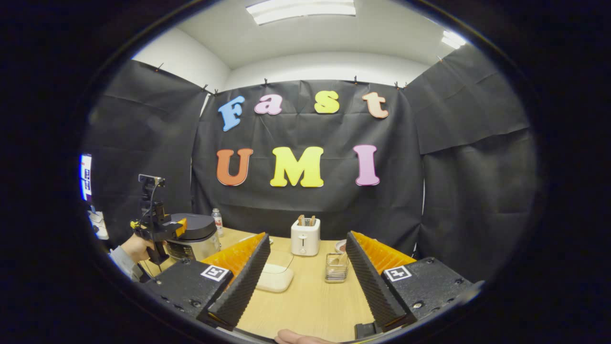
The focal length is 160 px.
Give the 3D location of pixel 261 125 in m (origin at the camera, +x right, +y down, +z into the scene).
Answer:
(-0.344, -0.423, 1.080)

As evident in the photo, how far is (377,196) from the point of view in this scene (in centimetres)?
94.3

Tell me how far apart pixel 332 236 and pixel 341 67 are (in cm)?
180.0

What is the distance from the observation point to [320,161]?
1.024 metres

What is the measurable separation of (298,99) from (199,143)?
92.1cm

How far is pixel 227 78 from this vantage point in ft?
5.144

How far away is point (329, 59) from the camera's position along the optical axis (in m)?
1.295

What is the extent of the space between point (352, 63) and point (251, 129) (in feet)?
4.549

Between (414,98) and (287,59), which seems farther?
(287,59)

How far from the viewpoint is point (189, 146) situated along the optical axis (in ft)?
3.227

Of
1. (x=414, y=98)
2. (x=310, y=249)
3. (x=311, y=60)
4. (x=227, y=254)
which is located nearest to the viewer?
(x=227, y=254)

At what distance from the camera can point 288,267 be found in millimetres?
500

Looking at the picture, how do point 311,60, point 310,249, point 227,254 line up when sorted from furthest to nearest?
point 311,60 → point 310,249 → point 227,254

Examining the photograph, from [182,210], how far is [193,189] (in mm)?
231

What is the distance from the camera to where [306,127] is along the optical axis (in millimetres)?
1058

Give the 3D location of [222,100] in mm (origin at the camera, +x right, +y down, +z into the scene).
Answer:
(-789, -793, 1117)

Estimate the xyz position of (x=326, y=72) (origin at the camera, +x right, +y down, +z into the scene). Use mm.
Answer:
(204, -1179, 1233)

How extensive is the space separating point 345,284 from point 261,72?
2.284 meters

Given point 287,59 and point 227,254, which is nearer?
point 227,254

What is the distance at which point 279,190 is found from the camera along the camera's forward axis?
1015mm

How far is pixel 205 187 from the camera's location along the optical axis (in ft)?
3.332

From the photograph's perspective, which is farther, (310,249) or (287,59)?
(287,59)

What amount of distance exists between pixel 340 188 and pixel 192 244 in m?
0.872
